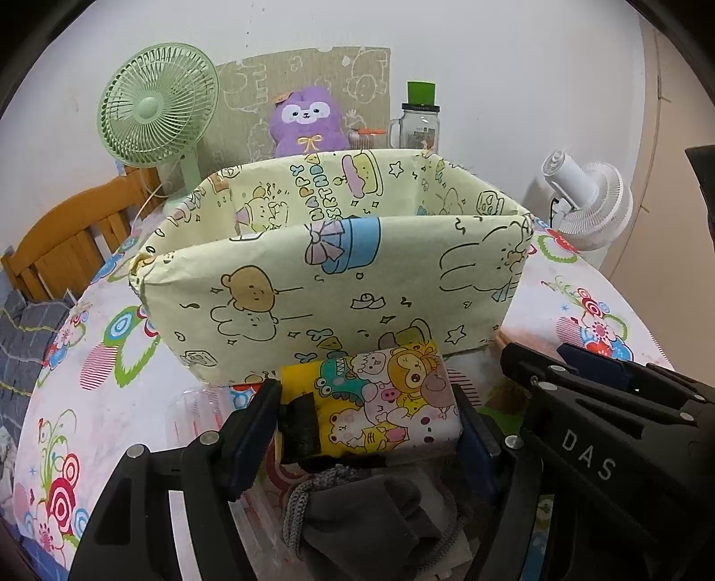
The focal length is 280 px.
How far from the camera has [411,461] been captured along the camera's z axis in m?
0.093

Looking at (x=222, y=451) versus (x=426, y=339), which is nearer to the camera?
(x=222, y=451)

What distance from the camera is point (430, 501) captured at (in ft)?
0.330

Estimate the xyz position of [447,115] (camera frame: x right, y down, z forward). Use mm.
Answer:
(207, -468, 507)

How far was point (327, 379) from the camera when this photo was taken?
4.53 inches

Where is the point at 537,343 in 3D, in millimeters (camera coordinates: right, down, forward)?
(133, 24, 174)

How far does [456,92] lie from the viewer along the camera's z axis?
1.524 ft

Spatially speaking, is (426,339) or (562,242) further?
(562,242)

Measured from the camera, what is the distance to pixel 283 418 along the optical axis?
104 mm

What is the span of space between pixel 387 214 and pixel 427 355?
0.167 m

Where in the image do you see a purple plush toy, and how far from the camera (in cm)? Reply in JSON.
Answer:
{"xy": [308, 124], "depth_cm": 40.0}

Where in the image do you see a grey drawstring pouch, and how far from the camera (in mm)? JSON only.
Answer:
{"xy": [357, 514], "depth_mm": 67}

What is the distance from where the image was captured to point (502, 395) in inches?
5.85

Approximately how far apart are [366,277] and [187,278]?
0.072m

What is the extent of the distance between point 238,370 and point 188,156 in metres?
0.466

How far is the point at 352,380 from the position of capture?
113mm

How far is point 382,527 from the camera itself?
0.199ft

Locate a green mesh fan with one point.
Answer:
(156, 120)

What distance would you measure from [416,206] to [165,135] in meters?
0.384

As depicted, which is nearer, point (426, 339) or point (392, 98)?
point (426, 339)
